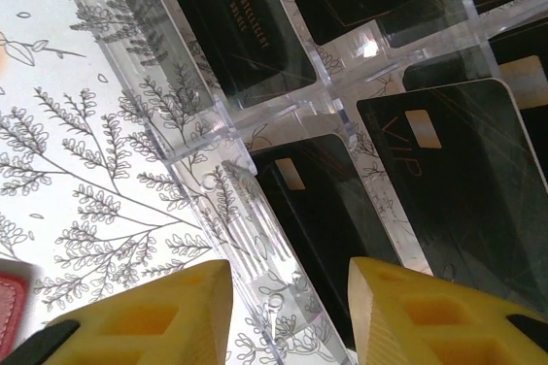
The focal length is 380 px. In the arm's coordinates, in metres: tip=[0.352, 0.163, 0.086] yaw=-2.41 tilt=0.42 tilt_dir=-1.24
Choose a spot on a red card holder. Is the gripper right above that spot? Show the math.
Red card holder: pixel (4, 309)
Where the gripper would land: (259, 206)
Error right in the picture: about -0.100 m
Error up in the picture: about -0.034 m
Picture right, in the arm's axes = (cos(yaw), sin(yaw)) = (cos(-2.41), sin(-2.41)) = (-0.744, -0.668)
Picture up, in the arm's axes = (-sin(yaw), cos(yaw)) = (0.668, -0.744)
Move = error right * picture right + error up * picture up = -0.100 * (-0.744, -0.668) + (-0.034) * (0.668, -0.744) = (0.052, 0.092) m
New position = tip + move = (0.352, 0.163) + (0.052, 0.092) = (0.404, 0.255) m
Length of the move = sqrt(0.052^2 + 0.092^2) = 0.106 m
Lined up (within 0.02 m)? 0.106 >= 0.02, so no
